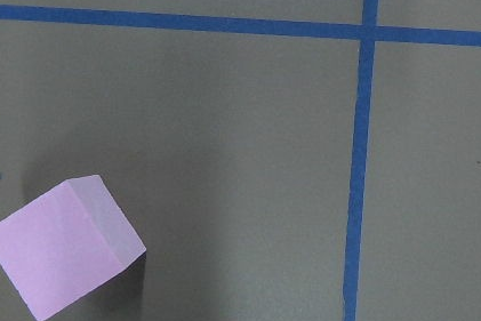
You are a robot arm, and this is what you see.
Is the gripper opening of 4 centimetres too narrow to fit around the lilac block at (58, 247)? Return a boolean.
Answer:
True
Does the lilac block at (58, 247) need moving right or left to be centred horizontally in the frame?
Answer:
Right
